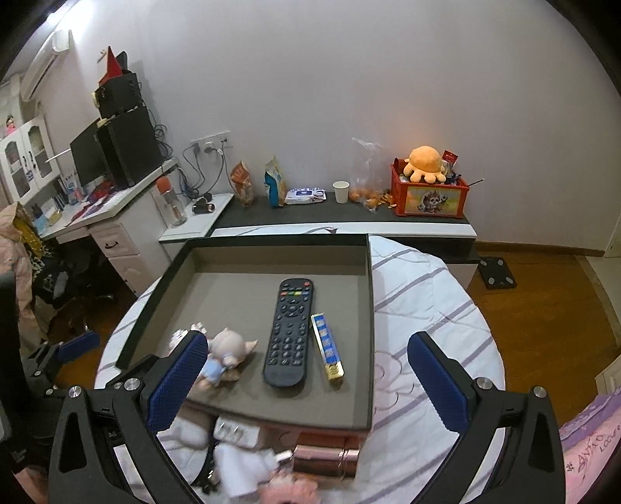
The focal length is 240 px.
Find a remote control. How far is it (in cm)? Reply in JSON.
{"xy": [287, 349], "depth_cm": 23.9}
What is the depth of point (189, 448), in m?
0.177
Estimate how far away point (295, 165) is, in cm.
109.9
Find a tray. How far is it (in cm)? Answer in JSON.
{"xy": [221, 282], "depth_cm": 35.0}
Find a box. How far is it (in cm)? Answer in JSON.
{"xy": [415, 198], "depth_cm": 89.2}
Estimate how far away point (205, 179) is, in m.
1.193
